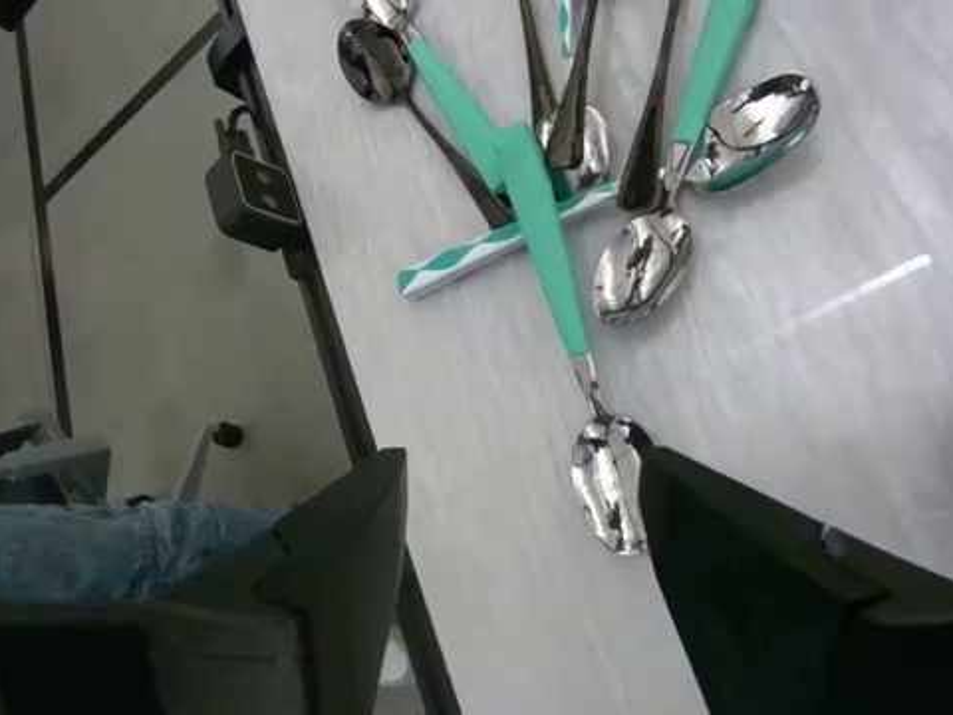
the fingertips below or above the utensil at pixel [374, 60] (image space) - below
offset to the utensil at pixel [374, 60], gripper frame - left 2 in, then up 3 in, then forward 12 in
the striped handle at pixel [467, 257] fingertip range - 9 in
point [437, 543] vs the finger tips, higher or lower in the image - lower
